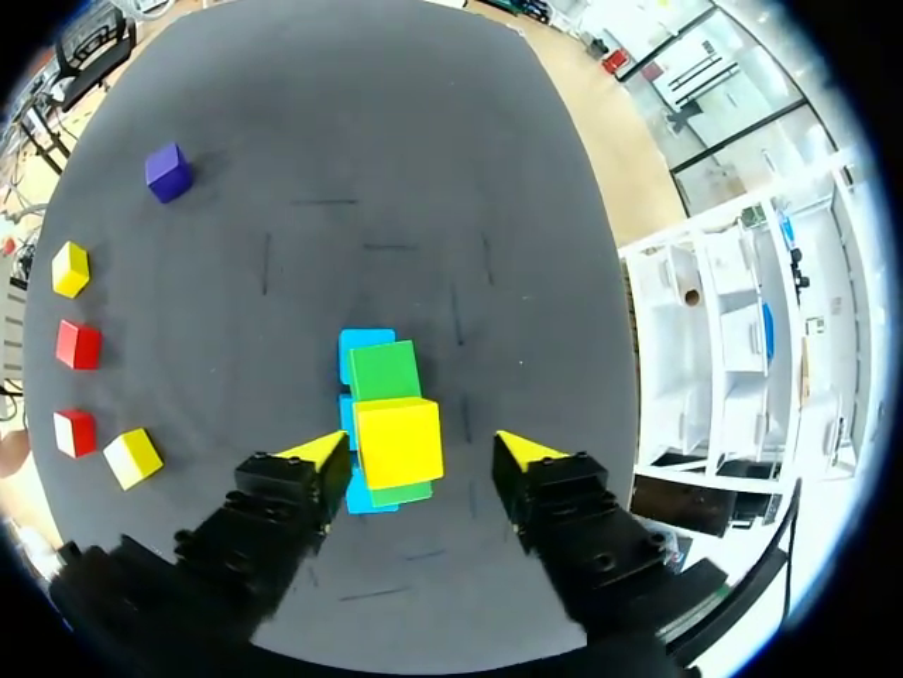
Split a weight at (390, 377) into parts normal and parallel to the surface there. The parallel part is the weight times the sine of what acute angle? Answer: 1°
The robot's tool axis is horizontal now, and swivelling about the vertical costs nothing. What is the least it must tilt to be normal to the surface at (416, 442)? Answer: 90°
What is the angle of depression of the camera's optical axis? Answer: 67°
